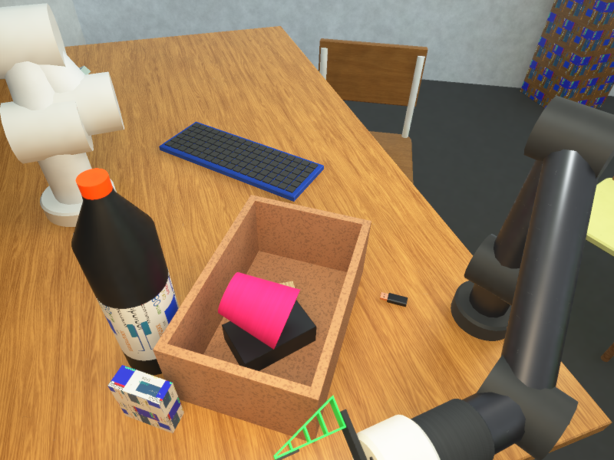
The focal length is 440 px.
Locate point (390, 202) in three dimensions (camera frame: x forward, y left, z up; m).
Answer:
(0.904, -0.171, 0.057)

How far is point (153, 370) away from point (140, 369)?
1.9cm

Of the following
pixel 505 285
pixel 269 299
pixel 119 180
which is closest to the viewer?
pixel 269 299

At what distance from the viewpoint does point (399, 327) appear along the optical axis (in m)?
0.684

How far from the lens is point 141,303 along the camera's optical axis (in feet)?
1.682

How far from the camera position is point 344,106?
3.900 feet

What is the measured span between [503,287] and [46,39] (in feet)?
2.511

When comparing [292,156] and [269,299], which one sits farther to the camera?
[292,156]

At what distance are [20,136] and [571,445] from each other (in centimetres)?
175.9

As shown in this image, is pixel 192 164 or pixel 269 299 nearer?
pixel 269 299

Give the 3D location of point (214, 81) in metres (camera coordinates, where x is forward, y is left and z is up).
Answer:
(1.279, 0.268, 0.431)

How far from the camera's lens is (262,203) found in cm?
71.0

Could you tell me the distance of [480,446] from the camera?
0.416 metres

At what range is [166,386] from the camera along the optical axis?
1.700ft

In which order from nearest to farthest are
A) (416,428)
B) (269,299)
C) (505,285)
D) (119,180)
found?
(416,428)
(269,299)
(505,285)
(119,180)

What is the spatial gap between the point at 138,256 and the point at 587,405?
2.014ft

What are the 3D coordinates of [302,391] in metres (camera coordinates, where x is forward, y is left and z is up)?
(0.480, 0.005, -0.176)

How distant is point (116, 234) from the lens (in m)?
0.452

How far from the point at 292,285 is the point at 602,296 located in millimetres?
1801

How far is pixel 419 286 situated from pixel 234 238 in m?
0.321

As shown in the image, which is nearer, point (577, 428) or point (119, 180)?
point (577, 428)

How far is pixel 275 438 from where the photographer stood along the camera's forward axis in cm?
55.9

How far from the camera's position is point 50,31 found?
673 millimetres
